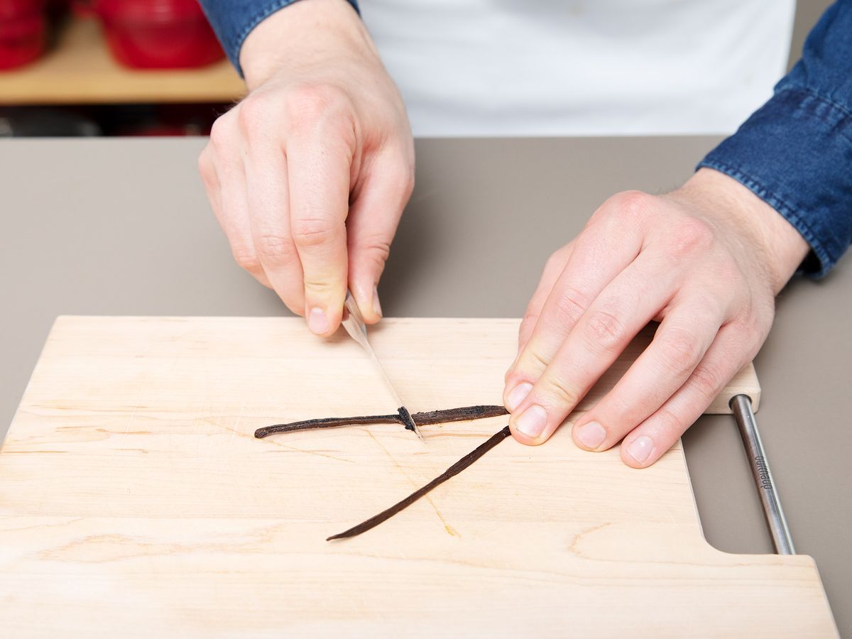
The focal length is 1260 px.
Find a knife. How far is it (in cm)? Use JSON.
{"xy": [361, 338], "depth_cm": 59.4}
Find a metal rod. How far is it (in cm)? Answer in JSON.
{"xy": [762, 474], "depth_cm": 53.6}
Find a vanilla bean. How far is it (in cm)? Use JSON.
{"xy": [388, 419], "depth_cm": 56.3}
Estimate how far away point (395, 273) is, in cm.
66.0
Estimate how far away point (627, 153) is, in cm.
73.7
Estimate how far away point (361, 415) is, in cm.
56.7
